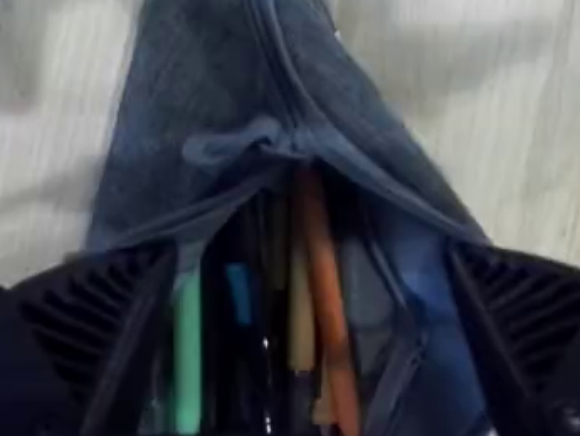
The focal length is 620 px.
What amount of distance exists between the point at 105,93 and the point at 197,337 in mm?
106

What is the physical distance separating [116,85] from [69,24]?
0.03 meters

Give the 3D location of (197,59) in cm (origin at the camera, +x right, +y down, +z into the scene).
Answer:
(-3.4, -5.9, 22.8)

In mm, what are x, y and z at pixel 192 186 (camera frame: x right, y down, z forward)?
(-34, -11, 215)

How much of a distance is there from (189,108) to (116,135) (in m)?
0.04

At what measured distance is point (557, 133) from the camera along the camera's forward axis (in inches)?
10.95

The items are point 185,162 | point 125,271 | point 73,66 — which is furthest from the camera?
point 73,66

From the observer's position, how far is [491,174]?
0.28 meters

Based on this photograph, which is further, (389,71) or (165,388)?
(389,71)

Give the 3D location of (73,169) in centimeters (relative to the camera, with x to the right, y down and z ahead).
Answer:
(-8.9, -2.0, 25.3)

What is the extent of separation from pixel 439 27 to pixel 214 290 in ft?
0.49

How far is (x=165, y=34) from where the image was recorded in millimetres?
237

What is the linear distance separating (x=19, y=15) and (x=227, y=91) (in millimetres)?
97

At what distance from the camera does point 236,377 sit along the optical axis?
0.780ft

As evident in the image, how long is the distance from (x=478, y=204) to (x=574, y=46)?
0.08 metres

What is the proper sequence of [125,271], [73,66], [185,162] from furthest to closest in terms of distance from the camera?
[73,66] > [185,162] > [125,271]

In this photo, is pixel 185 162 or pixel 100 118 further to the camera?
pixel 100 118

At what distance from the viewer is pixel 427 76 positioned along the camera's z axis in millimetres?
268

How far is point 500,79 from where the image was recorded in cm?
27.3

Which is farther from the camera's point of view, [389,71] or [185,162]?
[389,71]

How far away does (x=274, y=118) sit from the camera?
20.8cm

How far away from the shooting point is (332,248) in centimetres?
22.9

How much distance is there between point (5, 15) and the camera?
0.24m
